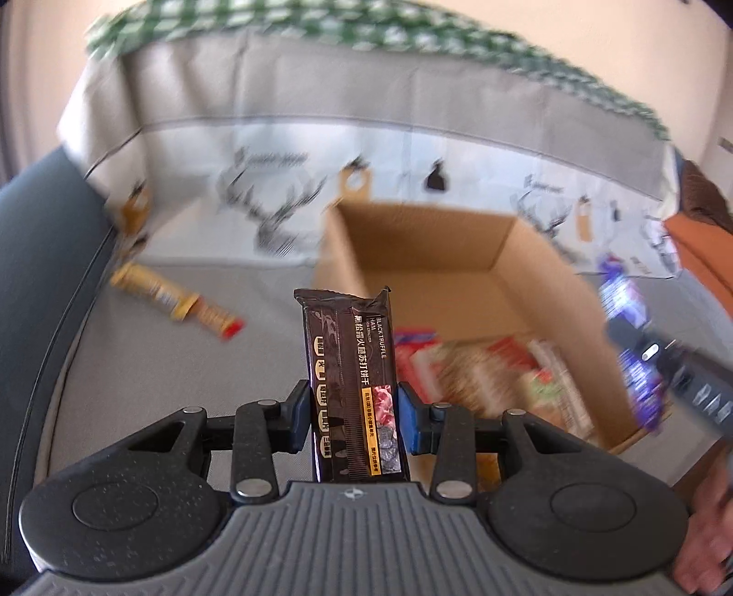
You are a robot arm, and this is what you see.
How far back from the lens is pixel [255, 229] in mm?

Approximately 536 mm

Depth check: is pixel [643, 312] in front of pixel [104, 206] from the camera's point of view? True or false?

True

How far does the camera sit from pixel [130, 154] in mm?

Approximately 403 mm

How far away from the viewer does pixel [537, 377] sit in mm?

Approximately 315 mm

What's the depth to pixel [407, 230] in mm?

Approximately 421 mm

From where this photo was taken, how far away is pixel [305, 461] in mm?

Approximately 272 mm

